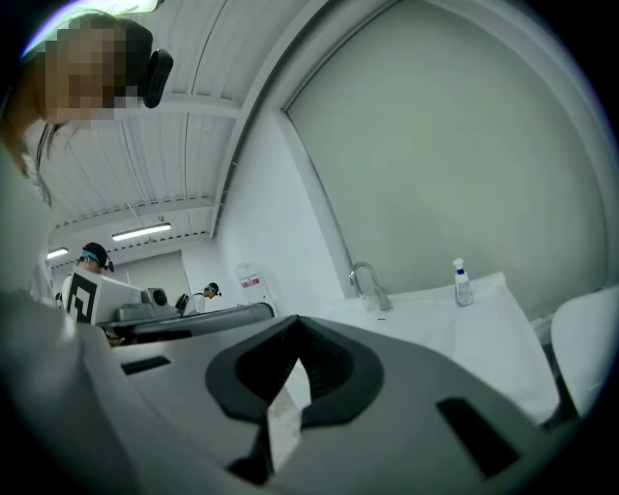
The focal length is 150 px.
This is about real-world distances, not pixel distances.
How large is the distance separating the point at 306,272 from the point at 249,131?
1.615 m

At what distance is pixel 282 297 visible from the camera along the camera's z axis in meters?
1.385

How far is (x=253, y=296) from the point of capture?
1466 mm

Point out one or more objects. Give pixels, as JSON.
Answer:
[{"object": "bottle", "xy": [462, 280]}]

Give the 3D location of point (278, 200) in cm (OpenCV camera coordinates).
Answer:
(-22.4, -38.0, 112.6)

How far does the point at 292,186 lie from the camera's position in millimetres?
969

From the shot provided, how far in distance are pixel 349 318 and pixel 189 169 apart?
8.205 ft

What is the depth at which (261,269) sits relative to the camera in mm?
1623

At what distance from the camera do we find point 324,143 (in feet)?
2.873

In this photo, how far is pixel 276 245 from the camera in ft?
4.182

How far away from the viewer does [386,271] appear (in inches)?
29.43

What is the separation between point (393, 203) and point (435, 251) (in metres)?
0.311

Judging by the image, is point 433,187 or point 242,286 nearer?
point 433,187

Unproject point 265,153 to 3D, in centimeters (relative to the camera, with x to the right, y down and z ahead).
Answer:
(-36.2, -84.6, 114.4)

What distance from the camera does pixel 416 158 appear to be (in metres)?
0.519

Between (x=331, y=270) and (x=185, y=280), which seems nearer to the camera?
(x=331, y=270)

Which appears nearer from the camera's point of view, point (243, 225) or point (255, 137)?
point (255, 137)

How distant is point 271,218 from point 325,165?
63.3cm
